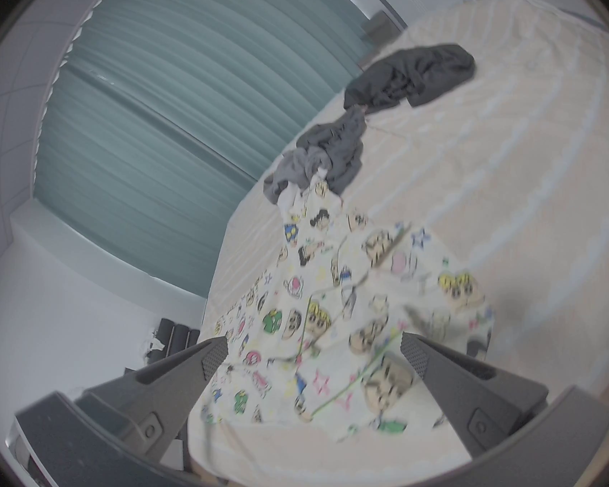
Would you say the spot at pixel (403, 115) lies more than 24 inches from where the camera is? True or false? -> false
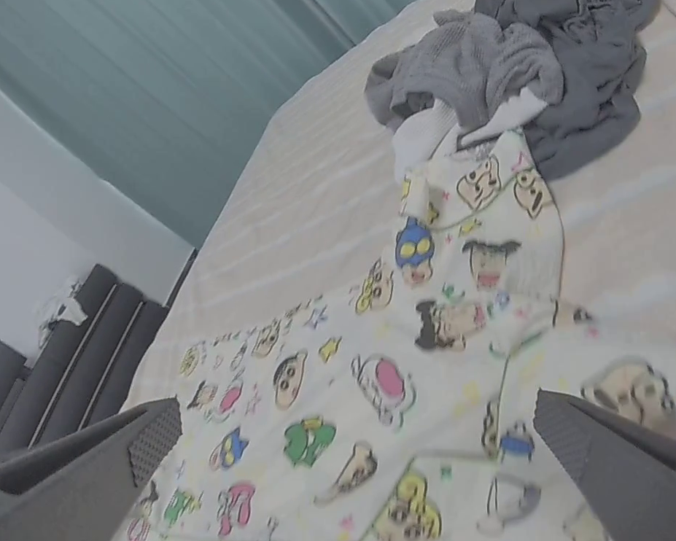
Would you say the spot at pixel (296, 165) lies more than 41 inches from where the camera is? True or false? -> false
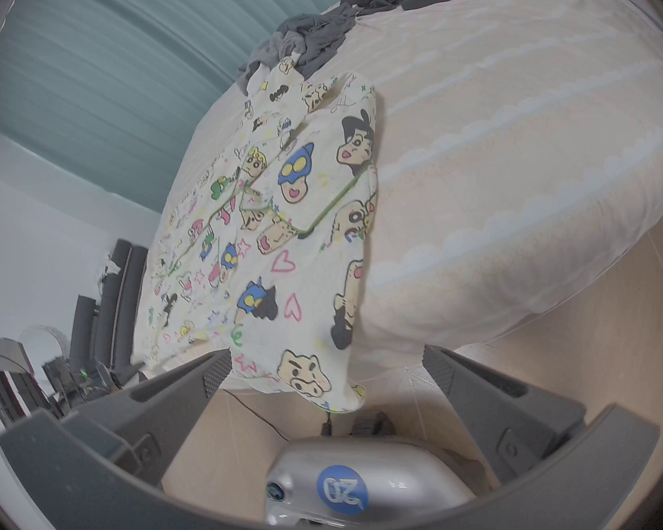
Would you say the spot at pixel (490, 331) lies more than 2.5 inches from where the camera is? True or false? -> true
